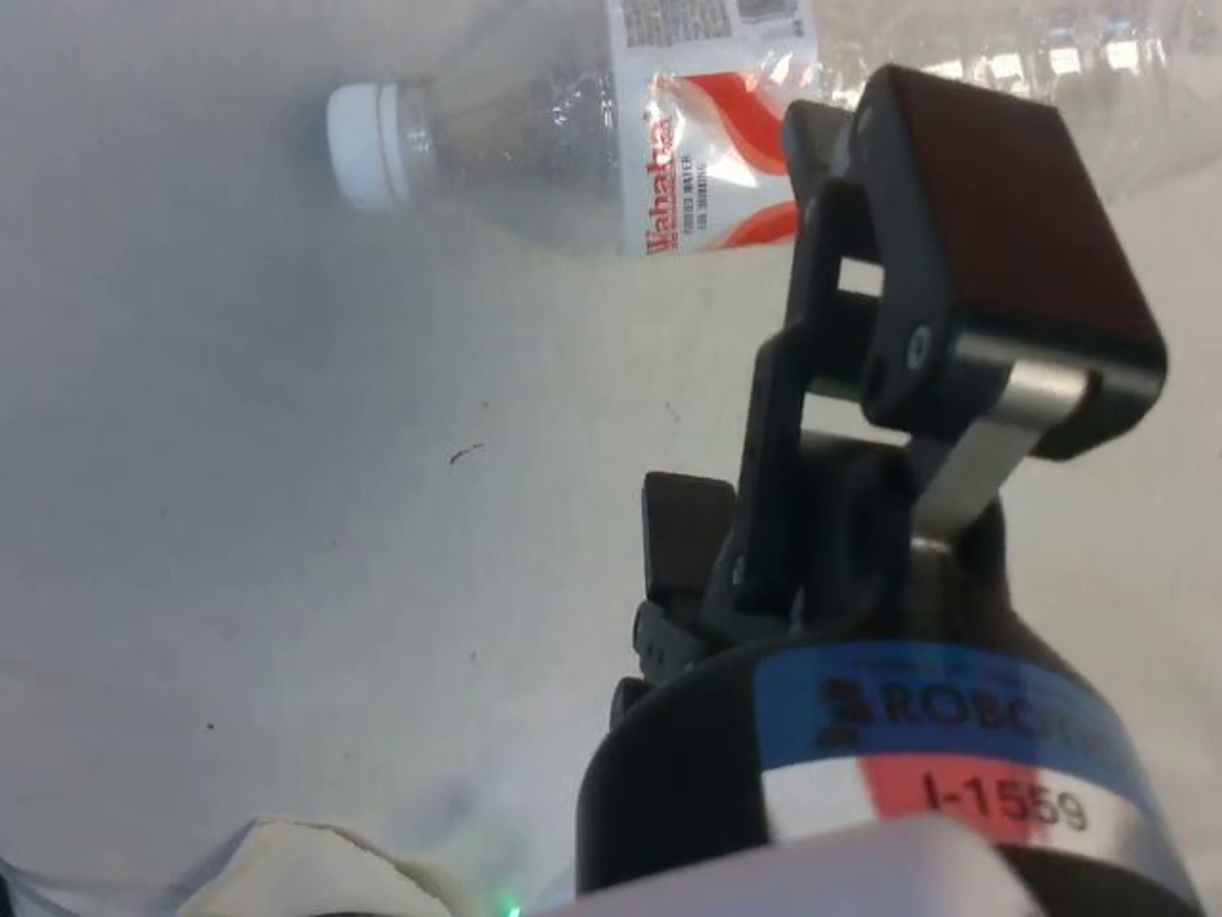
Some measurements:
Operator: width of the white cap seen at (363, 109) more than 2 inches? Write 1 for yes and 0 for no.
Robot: 0
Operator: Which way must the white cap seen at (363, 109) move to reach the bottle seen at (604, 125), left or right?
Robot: right
